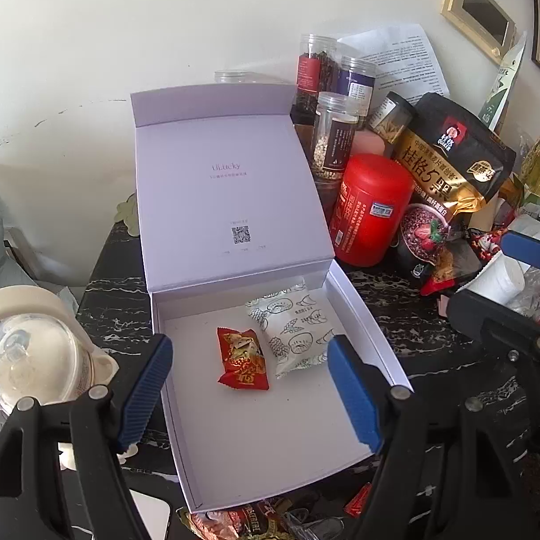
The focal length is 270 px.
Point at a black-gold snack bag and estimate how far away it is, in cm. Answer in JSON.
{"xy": [459, 164], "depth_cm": 27.2}
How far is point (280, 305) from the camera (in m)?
0.287
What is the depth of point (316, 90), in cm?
35.9
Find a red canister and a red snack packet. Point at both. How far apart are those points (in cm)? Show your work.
Red canister: at (375, 188), depth ≈ 30.6 cm
Red snack packet: at (242, 360), depth ≈ 25.9 cm
Gap across the image ≈ 25.1 cm
Depth gap = 30.6 - 25.9 = 4.7 cm
Distance = √(gap across the image² + depth gap²) = √(25.1² + 4.7²) = 25.5 cm
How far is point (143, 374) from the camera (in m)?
0.083
